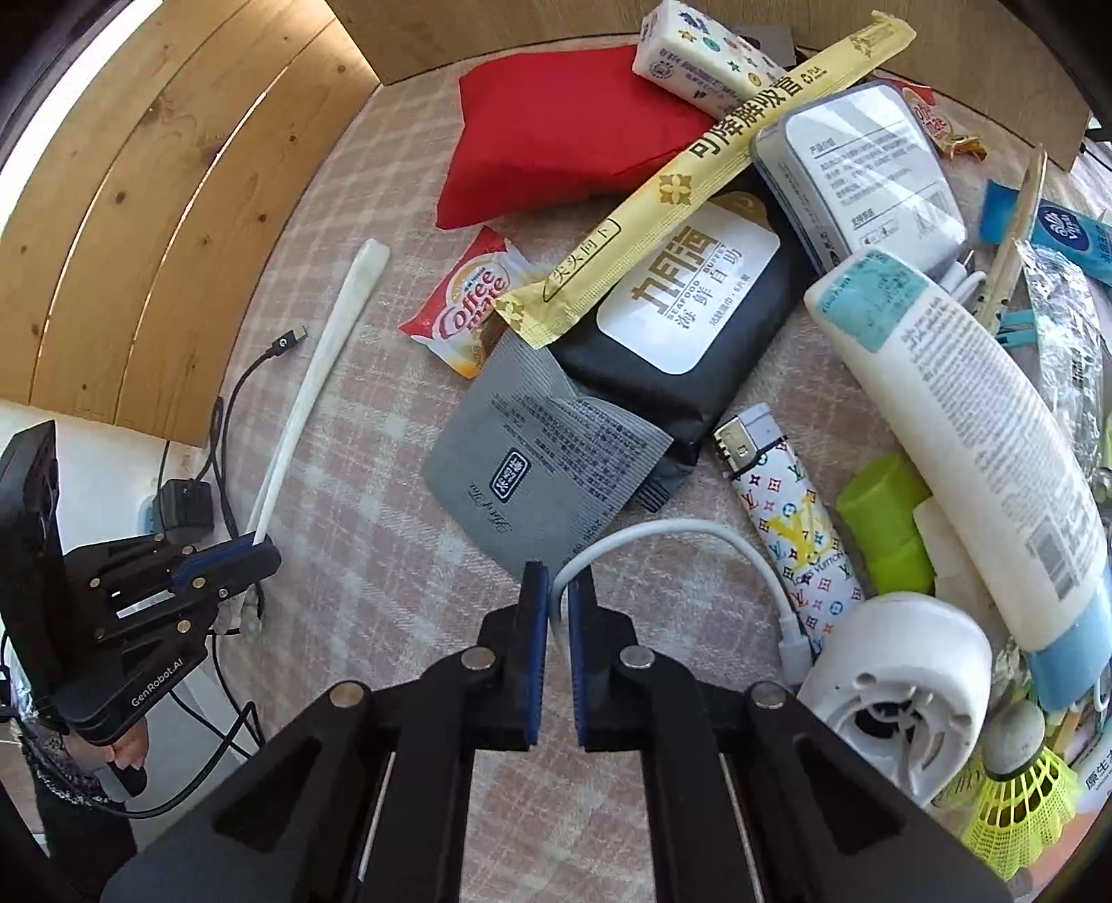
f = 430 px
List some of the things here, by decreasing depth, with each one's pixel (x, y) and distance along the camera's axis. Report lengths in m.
- white plastic tube: [369, 264], 0.214 m
- red pouch: [458, 321], 0.173 m
- gray sachet packet: [531, 465], 0.147 m
- yellow stick packet: [541, 312], 0.139 m
- red pouch: [541, 130], 0.139 m
- black wet wipe pack: [674, 342], 0.131 m
- patterned lighter: [785, 509], 0.120 m

